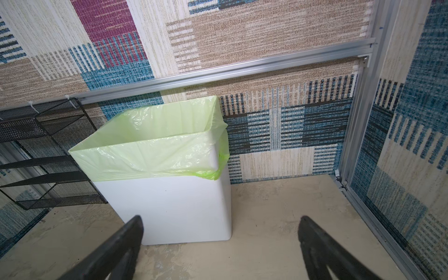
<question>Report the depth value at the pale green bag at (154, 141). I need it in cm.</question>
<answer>About 27.5 cm.</answer>
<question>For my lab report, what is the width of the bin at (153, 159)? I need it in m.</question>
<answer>About 0.283 m.</answer>
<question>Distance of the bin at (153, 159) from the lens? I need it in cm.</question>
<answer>About 29.3 cm.</answer>
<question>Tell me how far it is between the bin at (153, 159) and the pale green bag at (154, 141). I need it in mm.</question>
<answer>About 39 mm.</answer>
